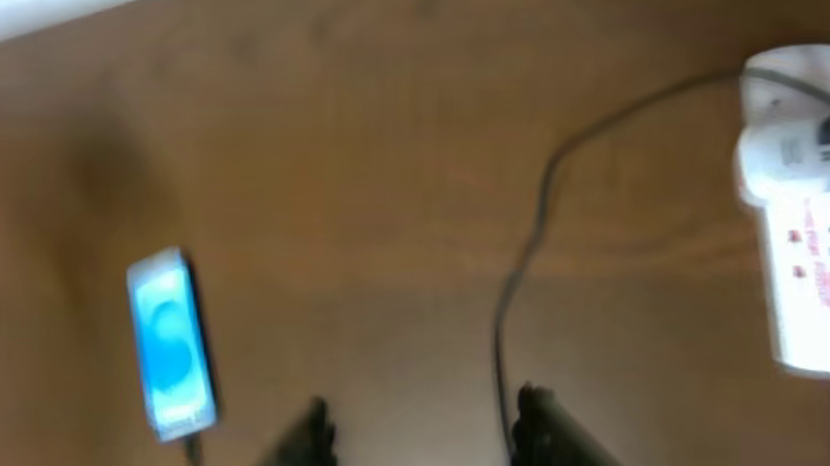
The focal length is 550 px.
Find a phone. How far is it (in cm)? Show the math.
Location: (174, 367)
Endpoints: (153, 256), (186, 435)
Span in pixels = √((186 - 153)² + (435 - 256)²) = 182 px
Real span ≈ 18.2 cm
Depth = focal length × real span / span in pixels = 550 × 18.2 / 182 = 55.0 cm
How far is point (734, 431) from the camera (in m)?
0.351
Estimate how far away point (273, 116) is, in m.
0.531
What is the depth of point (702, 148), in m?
0.384
